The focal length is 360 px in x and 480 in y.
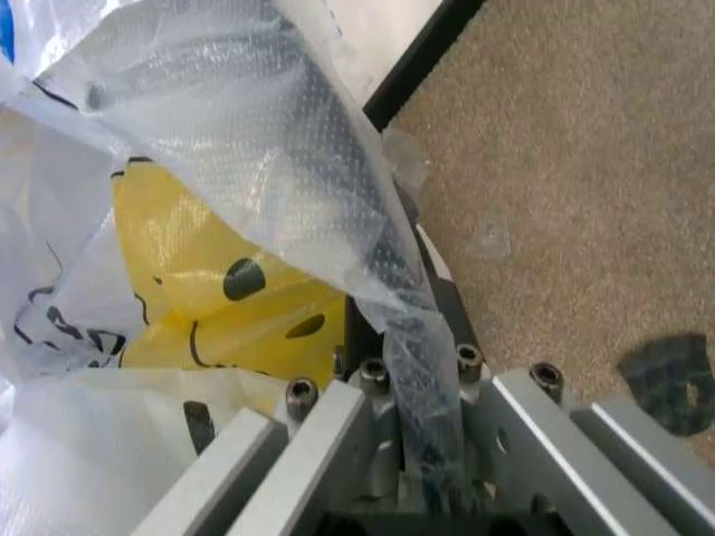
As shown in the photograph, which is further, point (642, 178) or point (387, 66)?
point (387, 66)

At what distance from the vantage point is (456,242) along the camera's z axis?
455 mm

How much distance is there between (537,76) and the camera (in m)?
0.41

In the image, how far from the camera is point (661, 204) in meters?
0.33

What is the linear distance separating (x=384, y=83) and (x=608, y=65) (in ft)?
0.82

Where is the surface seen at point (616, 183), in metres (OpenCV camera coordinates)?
(0.261, -0.064, 0.357)

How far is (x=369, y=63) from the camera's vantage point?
448mm

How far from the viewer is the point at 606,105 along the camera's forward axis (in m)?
0.37

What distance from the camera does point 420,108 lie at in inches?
19.68

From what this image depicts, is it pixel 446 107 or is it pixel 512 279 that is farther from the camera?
pixel 446 107

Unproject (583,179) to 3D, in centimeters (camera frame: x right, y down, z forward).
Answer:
(24.0, -7.1, 37.7)

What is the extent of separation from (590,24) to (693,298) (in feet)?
0.76

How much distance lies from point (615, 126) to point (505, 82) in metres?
0.12

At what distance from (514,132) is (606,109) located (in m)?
0.09

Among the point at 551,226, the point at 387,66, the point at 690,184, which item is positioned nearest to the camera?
the point at 690,184

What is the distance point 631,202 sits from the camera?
348 mm

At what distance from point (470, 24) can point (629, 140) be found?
0.22 m

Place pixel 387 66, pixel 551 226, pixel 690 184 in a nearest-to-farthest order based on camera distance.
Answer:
pixel 690 184
pixel 551 226
pixel 387 66

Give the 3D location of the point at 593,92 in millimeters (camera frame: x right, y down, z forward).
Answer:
(251, -139, 376)

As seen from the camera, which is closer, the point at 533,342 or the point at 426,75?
the point at 533,342

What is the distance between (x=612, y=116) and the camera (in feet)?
1.20

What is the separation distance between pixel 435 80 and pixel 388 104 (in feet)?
0.22

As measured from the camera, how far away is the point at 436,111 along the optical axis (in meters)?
0.49
